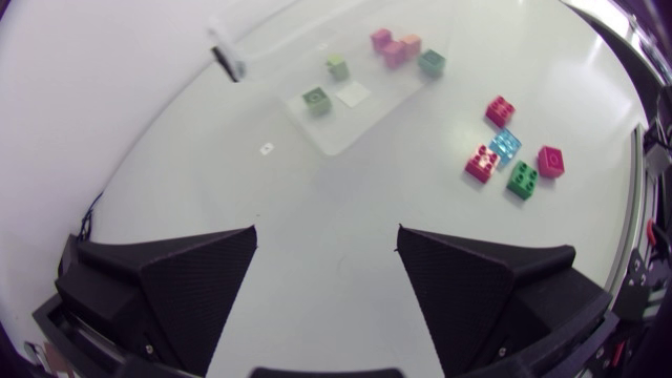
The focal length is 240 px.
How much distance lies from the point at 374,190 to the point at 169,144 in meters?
0.43

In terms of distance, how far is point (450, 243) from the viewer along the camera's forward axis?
0.07 meters

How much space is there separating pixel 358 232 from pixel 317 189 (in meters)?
0.07

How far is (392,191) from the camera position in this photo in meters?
0.26

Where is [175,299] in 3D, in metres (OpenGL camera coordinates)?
(-0.038, -0.032, -0.045)

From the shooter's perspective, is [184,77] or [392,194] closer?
[392,194]

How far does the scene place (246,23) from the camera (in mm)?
247

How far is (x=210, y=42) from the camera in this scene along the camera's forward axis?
1.617 ft

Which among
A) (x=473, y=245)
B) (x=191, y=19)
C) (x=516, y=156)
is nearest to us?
(x=473, y=245)

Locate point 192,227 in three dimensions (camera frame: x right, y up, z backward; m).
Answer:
(-0.202, -0.085, -0.314)

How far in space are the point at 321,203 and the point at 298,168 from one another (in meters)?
0.06

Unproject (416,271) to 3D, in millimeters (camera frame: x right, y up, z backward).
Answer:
(37, -42, -88)

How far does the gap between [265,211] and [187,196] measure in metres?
0.16

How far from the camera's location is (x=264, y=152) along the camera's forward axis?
33.3cm

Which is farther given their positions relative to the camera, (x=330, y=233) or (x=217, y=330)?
(x=330, y=233)

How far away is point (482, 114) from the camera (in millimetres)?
263

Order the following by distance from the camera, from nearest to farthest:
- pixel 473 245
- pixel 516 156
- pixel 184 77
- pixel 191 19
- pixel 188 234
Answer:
1. pixel 473 245
2. pixel 516 156
3. pixel 188 234
4. pixel 191 19
5. pixel 184 77

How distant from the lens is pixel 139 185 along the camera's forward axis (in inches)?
16.06

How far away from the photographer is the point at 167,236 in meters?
0.32

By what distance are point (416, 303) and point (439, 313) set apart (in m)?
0.16

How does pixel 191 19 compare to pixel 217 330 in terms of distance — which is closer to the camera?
pixel 217 330

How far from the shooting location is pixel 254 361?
8.10 inches

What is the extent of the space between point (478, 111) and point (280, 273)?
32.3 cm
